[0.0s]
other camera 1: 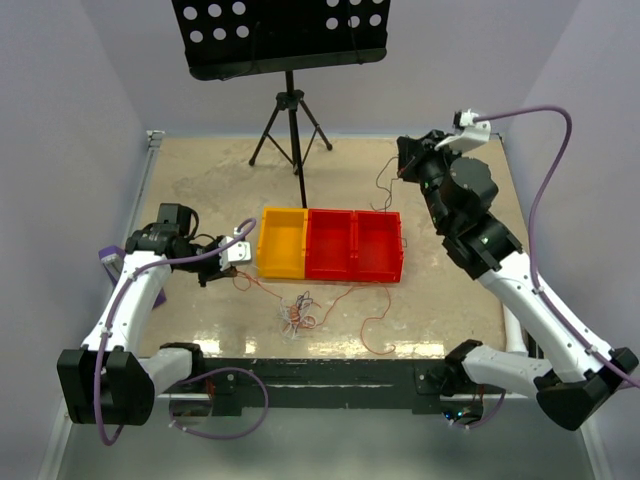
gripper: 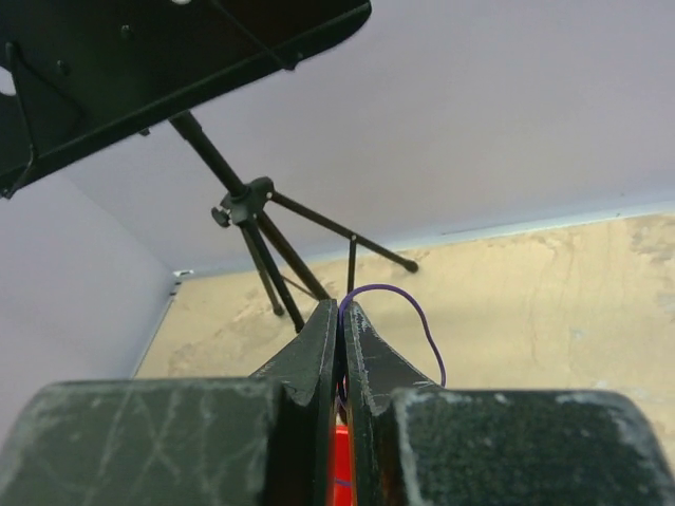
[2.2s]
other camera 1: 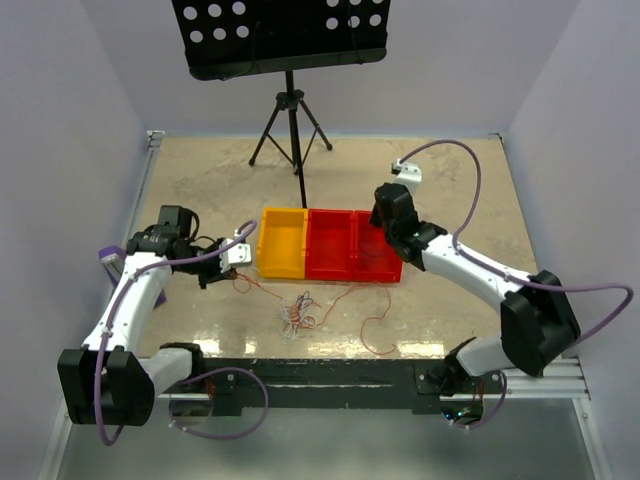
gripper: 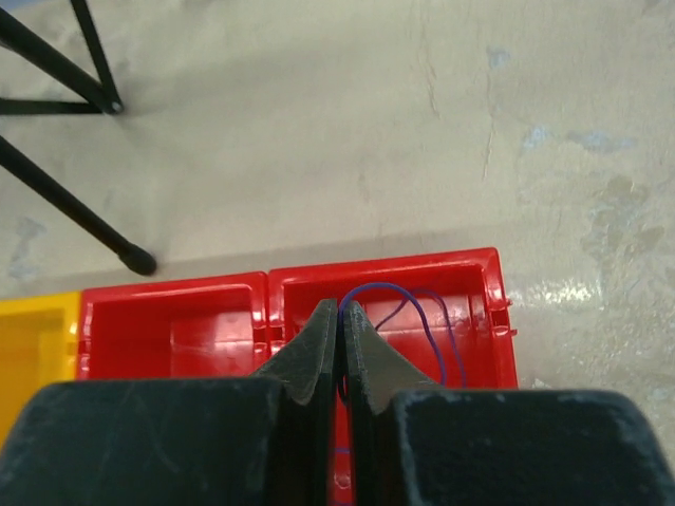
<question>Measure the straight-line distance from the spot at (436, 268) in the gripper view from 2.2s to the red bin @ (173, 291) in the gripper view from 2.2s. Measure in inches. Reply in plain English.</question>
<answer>Somewhere around 5.8 in.</answer>
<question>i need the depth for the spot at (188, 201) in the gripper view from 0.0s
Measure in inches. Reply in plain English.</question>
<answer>It's 31.5 in away.</answer>
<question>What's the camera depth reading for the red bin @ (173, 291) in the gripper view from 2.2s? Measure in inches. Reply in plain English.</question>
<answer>Its depth is about 9.4 in.</answer>
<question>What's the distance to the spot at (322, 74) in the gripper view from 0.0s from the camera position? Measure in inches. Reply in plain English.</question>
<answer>Around 21.9 in.</answer>
